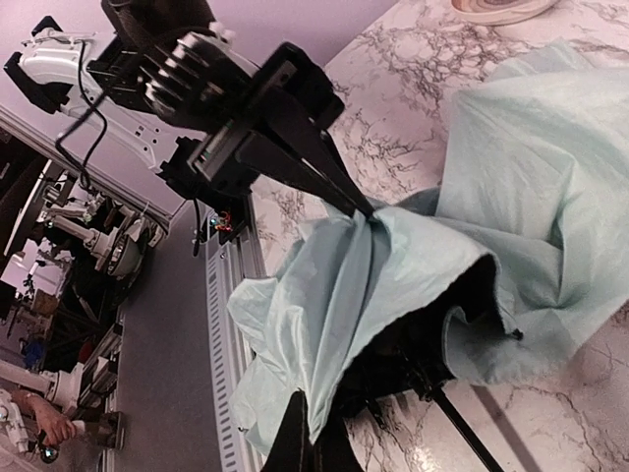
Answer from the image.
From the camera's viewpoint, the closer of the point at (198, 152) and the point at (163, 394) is the point at (198, 152).
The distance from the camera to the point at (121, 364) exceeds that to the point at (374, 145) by 246 millimetres.
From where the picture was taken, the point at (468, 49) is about 362 millimetres away.
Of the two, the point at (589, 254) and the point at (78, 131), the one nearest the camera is the point at (589, 254).
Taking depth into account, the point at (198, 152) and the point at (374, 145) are 262 millimetres apart.
